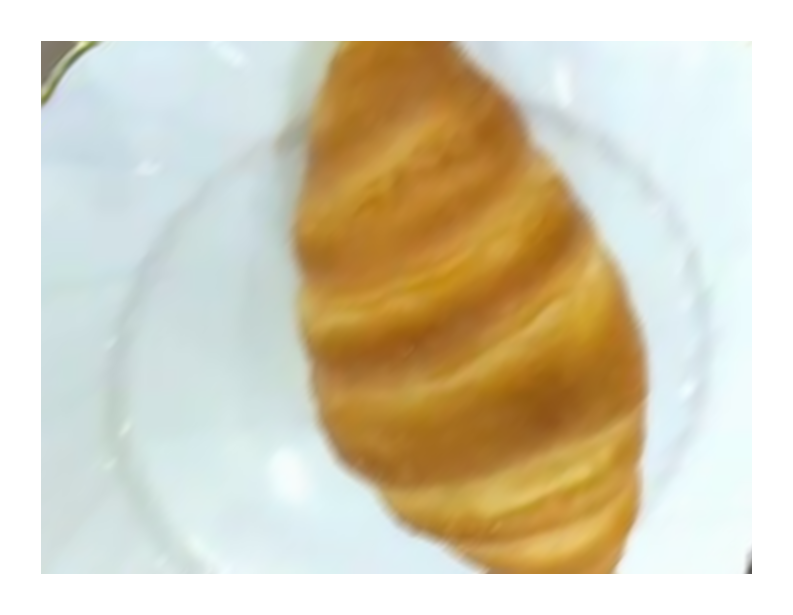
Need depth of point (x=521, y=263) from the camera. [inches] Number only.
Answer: 6.9
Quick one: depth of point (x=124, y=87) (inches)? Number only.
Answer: 7.0
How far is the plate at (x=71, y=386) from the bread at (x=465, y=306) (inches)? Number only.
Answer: 3.5
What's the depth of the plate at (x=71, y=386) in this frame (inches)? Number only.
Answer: 7.9
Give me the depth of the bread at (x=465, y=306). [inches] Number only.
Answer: 6.9
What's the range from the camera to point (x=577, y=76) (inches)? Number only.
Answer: 7.7
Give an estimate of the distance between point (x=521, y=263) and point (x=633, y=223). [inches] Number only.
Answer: 2.0
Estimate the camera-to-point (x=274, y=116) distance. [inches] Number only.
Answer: 7.4
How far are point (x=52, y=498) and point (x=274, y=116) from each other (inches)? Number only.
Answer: 3.9
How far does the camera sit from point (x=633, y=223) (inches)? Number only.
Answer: 8.5
